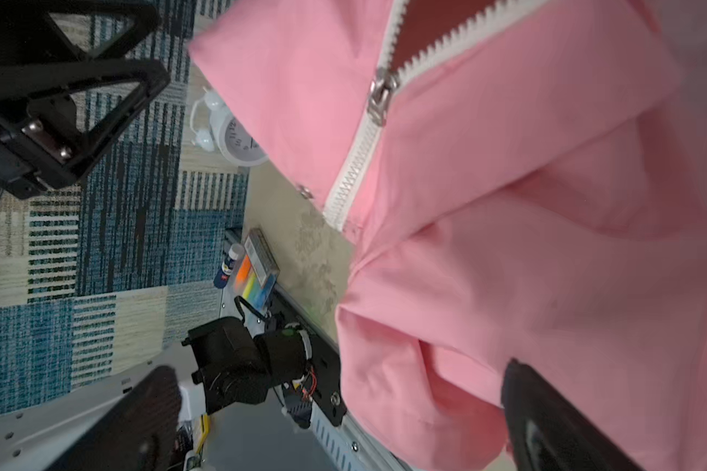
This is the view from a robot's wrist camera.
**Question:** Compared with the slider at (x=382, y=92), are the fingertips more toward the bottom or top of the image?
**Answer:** bottom

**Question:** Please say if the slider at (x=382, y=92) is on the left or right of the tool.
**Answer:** right

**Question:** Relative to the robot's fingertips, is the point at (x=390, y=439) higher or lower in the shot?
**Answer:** lower

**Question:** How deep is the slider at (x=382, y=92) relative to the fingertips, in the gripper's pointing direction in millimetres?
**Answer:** 92mm

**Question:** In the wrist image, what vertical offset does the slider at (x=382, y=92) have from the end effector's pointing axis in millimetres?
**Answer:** 49mm up

